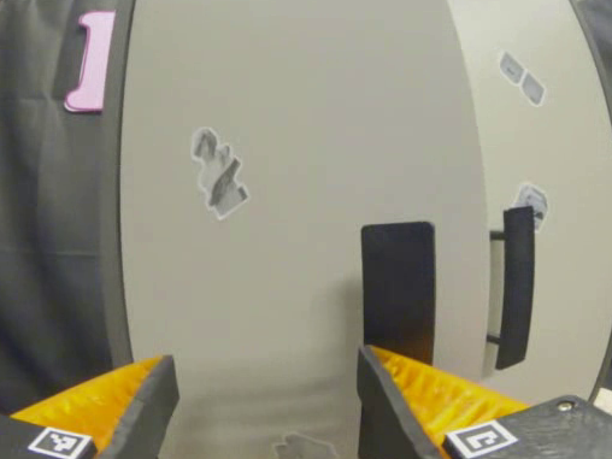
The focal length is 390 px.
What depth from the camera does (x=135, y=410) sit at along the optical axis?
0.094 meters

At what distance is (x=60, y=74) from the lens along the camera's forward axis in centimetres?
37.7

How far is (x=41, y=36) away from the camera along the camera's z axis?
0.357m

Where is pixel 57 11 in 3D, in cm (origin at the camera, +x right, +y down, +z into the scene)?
(-33.7, -32.1, 35.9)

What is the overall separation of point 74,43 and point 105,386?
487 mm

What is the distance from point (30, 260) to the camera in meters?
0.395

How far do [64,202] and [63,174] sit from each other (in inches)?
1.60

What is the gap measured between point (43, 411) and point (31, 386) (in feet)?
1.630

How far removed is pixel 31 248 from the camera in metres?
0.394

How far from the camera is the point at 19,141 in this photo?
373mm

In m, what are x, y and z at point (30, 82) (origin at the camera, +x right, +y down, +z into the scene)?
(-0.351, -0.197, 0.363)

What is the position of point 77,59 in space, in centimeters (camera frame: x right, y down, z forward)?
(-29.3, -23.6, 38.3)

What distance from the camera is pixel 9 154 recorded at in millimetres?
370

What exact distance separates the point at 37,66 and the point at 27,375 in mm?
485

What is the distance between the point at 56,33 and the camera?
364 mm

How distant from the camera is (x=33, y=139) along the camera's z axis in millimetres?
378
